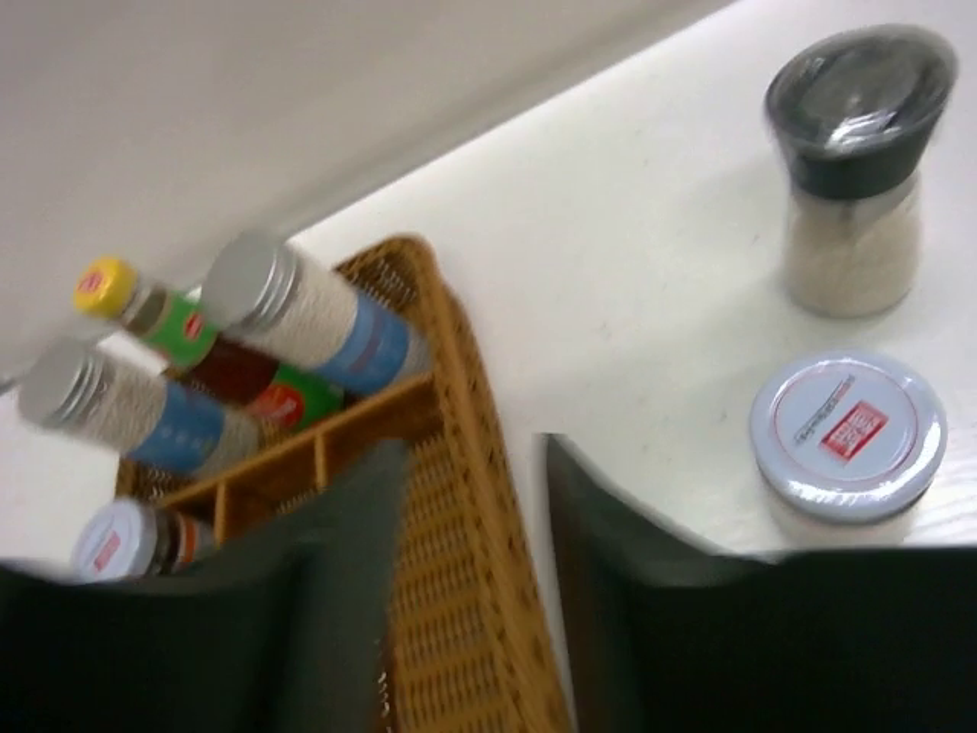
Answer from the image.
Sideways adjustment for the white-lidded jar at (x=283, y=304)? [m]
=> 0.100 m left
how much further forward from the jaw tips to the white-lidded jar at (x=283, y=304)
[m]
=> About 0.143 m
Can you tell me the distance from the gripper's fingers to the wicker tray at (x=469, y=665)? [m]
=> About 0.219 m
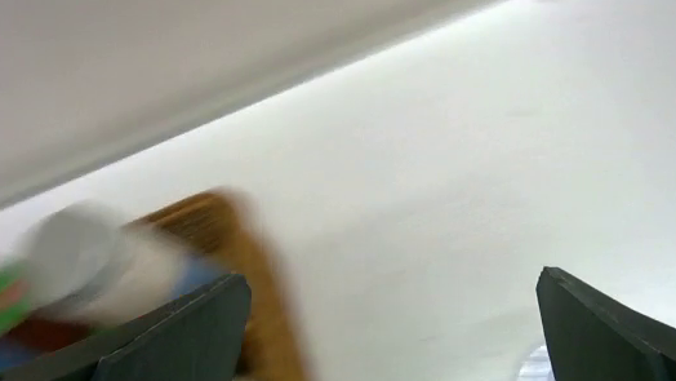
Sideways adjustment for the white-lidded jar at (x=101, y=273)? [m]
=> 0.158 m left
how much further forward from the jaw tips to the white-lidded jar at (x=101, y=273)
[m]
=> About 0.069 m
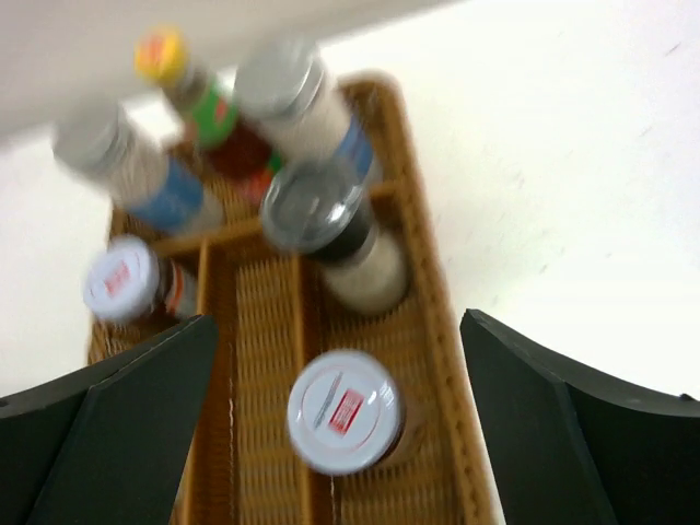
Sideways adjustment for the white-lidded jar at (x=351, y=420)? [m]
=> 0.005 m right
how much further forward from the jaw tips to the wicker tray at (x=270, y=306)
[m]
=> About 0.136 m
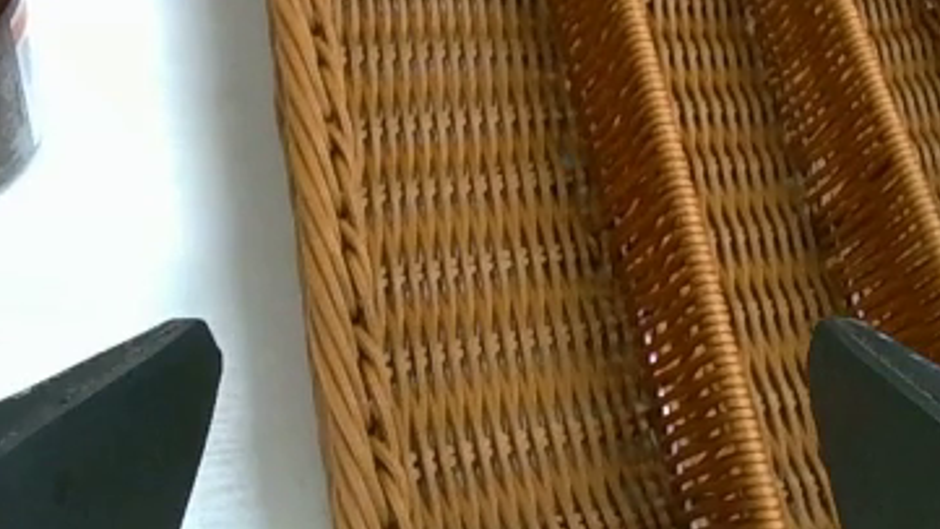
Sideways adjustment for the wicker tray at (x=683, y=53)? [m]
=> 0.058 m right
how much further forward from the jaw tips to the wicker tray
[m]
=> About 0.209 m
